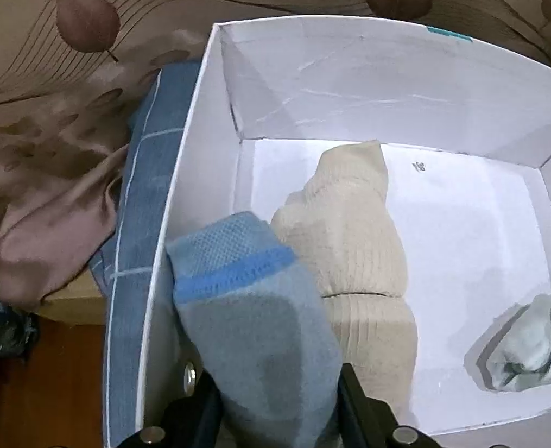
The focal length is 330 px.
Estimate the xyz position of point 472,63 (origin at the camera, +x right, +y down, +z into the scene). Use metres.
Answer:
(0.120, -0.106, 0.167)

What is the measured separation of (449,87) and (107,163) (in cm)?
43.0

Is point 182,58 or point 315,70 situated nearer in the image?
point 315,70

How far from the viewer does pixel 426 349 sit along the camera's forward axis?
0.177m

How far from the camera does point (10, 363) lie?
617 mm

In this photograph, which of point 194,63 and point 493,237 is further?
point 194,63

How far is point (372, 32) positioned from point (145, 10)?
220mm

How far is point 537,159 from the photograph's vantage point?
228mm

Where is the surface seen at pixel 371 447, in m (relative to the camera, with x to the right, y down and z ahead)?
(0.024, 0.053, 0.066)

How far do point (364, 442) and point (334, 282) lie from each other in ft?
0.286

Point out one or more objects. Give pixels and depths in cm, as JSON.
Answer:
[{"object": "cream garment", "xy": [353, 244], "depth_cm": 15.7}, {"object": "white box", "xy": [391, 70], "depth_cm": 18.3}]

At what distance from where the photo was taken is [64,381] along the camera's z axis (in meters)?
0.598

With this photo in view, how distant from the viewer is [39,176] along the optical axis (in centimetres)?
43.6

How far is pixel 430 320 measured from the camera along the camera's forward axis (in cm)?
18.5

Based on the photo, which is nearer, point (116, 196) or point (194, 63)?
point (194, 63)

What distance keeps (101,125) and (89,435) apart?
62.8 centimetres

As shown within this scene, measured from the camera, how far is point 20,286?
44.0 cm

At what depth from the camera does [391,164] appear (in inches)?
9.07
